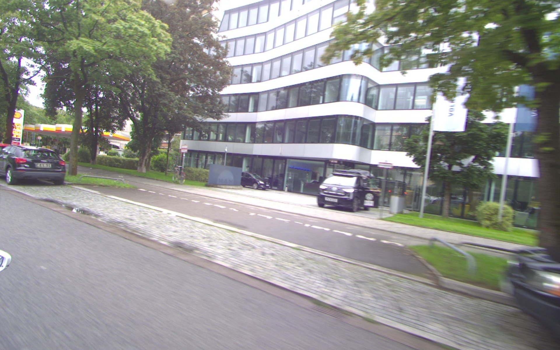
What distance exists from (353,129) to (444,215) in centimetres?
1198

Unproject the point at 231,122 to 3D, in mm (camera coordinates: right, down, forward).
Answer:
(-5626, -6568, 32543)

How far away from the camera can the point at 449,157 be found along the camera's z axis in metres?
18.6

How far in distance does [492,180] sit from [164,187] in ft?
70.3

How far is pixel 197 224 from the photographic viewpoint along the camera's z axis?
7.95m

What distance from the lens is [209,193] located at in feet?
48.5

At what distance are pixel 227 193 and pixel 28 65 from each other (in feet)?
59.0

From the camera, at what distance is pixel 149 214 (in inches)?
337

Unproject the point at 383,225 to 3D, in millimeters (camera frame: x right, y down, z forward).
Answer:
(3616, 1456, 10136)

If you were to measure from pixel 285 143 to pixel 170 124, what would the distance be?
10.3 metres

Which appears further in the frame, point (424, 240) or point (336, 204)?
point (336, 204)

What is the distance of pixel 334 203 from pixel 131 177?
13.9 m

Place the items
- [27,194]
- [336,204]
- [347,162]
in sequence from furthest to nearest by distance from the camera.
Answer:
1. [347,162]
2. [336,204]
3. [27,194]

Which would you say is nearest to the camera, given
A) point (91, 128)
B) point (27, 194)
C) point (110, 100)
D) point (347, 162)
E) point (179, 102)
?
point (27, 194)

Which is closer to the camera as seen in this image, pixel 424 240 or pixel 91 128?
pixel 424 240

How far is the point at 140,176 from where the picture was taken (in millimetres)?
20390

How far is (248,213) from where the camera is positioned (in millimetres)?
10196

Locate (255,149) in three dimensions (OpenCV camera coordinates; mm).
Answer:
(-2730, -3402, 30607)

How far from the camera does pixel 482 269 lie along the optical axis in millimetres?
5383

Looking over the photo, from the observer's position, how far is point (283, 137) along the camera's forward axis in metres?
27.6

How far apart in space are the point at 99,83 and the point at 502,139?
22316 millimetres

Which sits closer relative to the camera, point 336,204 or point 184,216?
point 184,216

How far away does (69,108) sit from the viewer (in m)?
26.0
